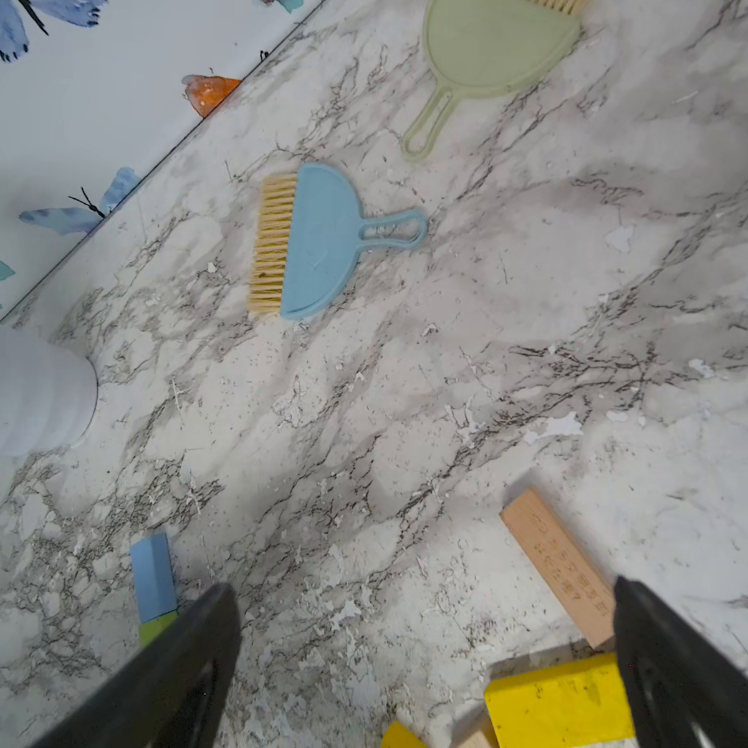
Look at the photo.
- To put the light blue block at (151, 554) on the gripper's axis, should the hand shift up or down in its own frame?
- Down
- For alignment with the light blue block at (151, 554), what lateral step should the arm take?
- Left: 221 mm
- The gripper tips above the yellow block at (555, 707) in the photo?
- Yes
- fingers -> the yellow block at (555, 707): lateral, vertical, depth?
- Right: 71 mm, down: 154 mm, forward: 59 mm
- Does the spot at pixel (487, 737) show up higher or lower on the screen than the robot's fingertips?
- Lower
